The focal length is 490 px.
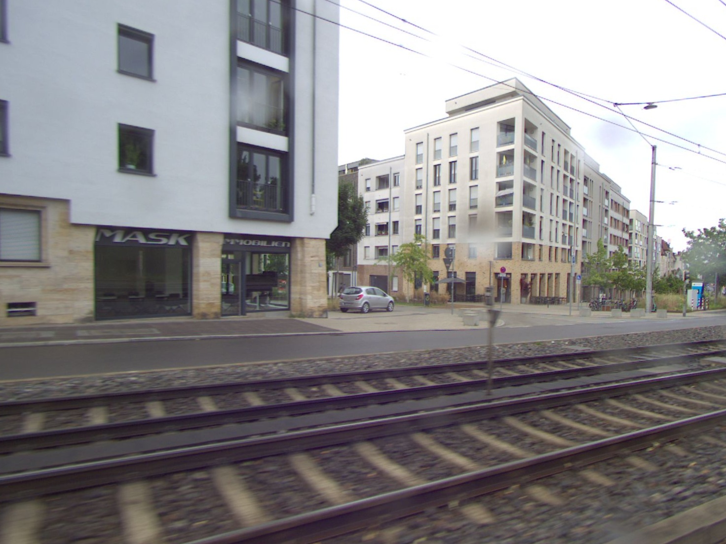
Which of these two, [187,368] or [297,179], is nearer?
[187,368]

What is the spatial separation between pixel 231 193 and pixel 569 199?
5397cm

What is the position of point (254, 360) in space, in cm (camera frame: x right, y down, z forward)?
(-208, 164, 947)

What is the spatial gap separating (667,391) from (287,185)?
1631cm

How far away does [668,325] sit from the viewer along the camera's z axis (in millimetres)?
17501

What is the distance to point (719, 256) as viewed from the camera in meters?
45.5

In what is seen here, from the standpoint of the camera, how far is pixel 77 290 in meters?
15.8

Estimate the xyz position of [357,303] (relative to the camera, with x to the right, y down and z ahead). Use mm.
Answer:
(-283, 1703, 27195)

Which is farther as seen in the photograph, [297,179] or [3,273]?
[297,179]

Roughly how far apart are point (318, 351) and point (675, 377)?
6.94 meters

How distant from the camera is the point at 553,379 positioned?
25.1ft

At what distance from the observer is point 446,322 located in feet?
62.7

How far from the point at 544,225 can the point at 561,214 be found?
695cm

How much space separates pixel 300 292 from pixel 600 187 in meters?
70.5

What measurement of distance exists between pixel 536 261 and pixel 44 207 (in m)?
45.5

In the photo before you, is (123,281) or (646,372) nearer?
(646,372)

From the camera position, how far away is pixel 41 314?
1525 cm

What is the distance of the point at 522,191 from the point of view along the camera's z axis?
47445mm

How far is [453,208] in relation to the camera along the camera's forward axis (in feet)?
172

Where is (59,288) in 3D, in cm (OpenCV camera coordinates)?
(-935, 49, 1556)

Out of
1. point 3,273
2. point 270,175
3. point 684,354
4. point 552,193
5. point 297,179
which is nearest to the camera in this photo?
point 684,354

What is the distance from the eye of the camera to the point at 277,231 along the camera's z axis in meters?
20.3

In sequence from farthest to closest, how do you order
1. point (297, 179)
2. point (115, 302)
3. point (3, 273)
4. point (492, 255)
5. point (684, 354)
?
point (492, 255)
point (297, 179)
point (115, 302)
point (3, 273)
point (684, 354)
